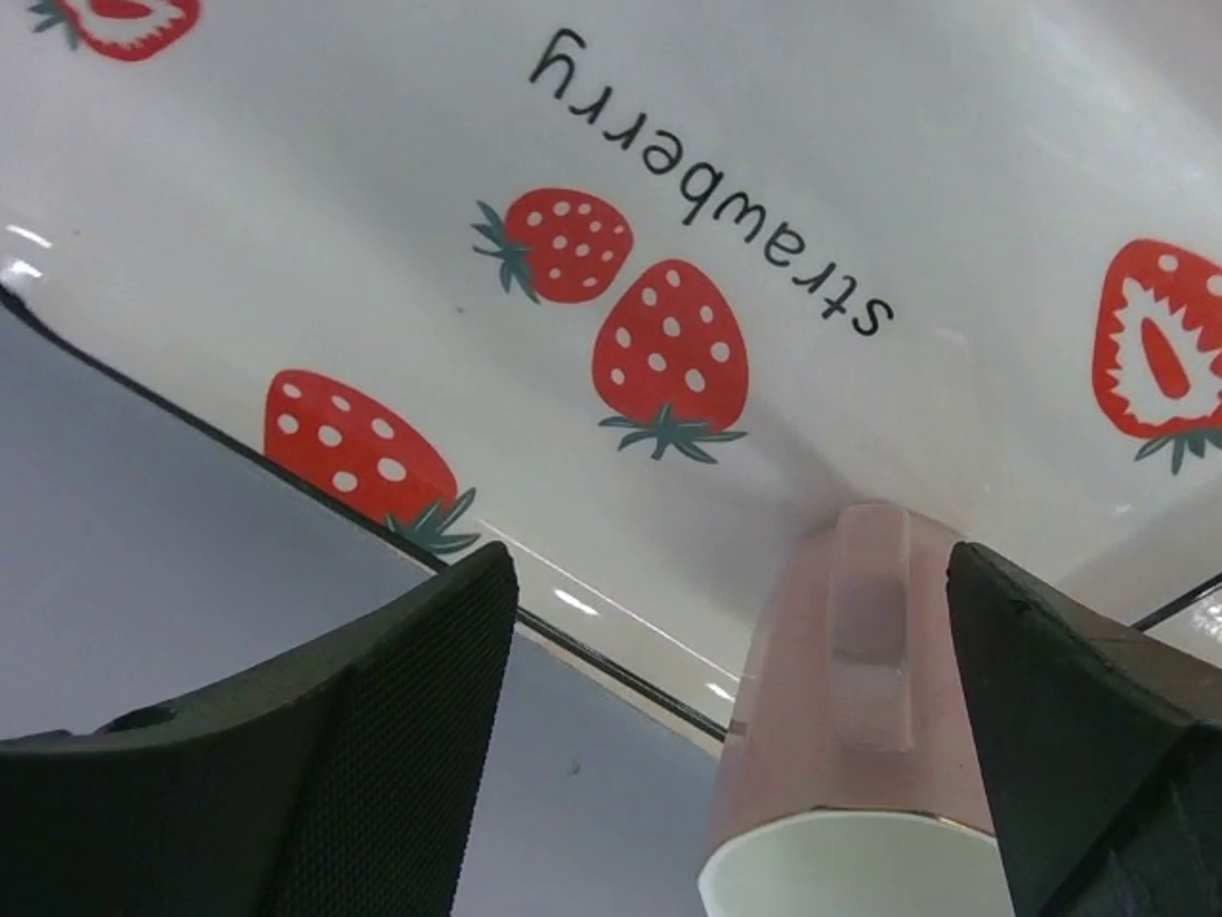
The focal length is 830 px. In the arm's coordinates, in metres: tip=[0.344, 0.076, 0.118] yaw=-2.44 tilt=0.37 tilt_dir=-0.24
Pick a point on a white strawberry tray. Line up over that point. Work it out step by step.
White strawberry tray: at (1056, 172)
Where the gripper would land: (808, 347)
Offset right in the image: about 0.055 m
Offset up in the image: about 0.050 m
Image right, in the arm's axes = (cos(yaw), sin(yaw)) = (cos(-2.44), sin(-2.44)) = (-0.764, -0.645)
Image up, in the arm's axes = (-sin(yaw), cos(yaw)) = (0.645, -0.764)
Move = offset right * image right + offset up * image up = 0.055 * (-0.764, -0.645) + 0.050 * (0.645, -0.764) = (-0.010, -0.074) m
Target = tip + move = (0.344, 0.076) + (-0.010, -0.074) = (0.334, 0.002) m
Length of the move = sqrt((-0.010)^2 + (-0.074)^2) = 0.075 m
Lined up already (within 0.02 m)? 0.075 >= 0.02, so no
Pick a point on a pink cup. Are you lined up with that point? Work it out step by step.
Pink cup: at (854, 746)
Where the gripper would land: (808, 347)
Offset right in the image: about 0.026 m
Offset up in the image: about -0.043 m
Image right, in the arm's axes = (cos(yaw), sin(yaw)) = (cos(-2.44), sin(-2.44)) = (-0.764, -0.645)
Image up, in the arm's axes = (-sin(yaw), cos(yaw)) = (0.645, -0.764)
Move = offset right * image right + offset up * image up = 0.026 * (-0.764, -0.645) + (-0.043) * (0.645, -0.764) = (-0.048, 0.016) m
Target = tip + move = (0.344, 0.076) + (-0.048, 0.016) = (0.296, 0.092) m
Length of the move = sqrt((-0.048)^2 + 0.016^2) = 0.051 m
Lined up (within 0.02 m)? 0.051 >= 0.02, so no
